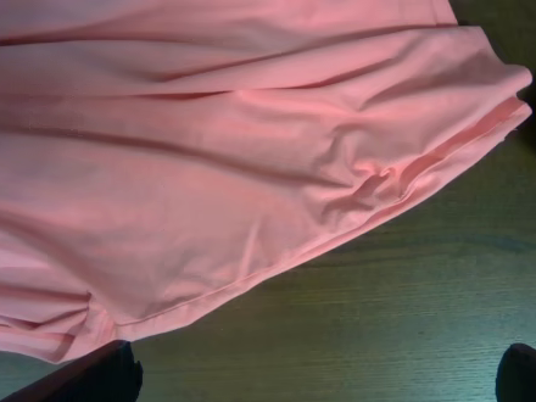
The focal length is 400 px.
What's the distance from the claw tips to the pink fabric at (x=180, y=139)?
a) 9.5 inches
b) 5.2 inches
a
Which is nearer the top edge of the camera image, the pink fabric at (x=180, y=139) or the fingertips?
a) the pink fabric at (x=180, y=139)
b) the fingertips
a
